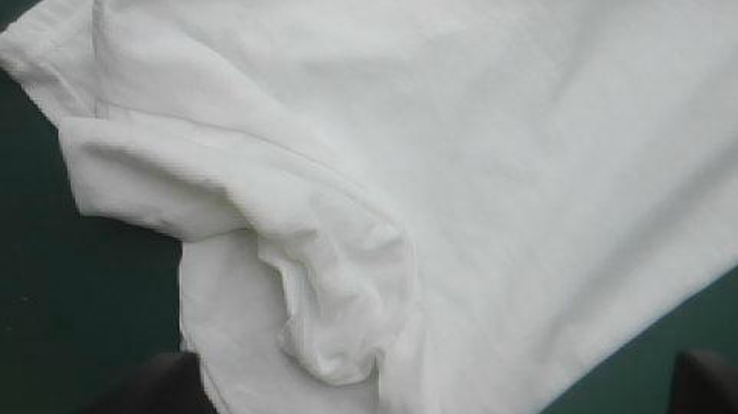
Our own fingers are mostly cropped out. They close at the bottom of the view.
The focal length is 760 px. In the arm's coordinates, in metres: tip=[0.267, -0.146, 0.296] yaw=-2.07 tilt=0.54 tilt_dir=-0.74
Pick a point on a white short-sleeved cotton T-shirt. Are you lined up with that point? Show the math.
White short-sleeved cotton T-shirt: at (457, 106)
Spot straight below the gripper: (372, 356)
Gap right in the image ~ 0.041 m
Gap up in the image ~ 0.113 m
Image right, in the arm's axes = (cos(yaw), sin(yaw)) = (cos(-2.07), sin(-2.07)) = (-0.479, -0.878)
Image up, in the arm's axes = (-sin(yaw), cos(yaw)) = (0.878, -0.479)
Move = gap right * image right + gap up * image up = 0.041 * (-0.479, -0.878) + 0.113 * (0.878, -0.479) = (0.080, -0.090) m
Goal = tip + move = (0.267, -0.146) + (0.080, -0.090) = (0.347, -0.236) m
Length of the move = sqrt(0.080**2 + (-0.090)**2) = 0.120 m
Lined up (within 0.02 m)? 0.120 >= 0.02, so no
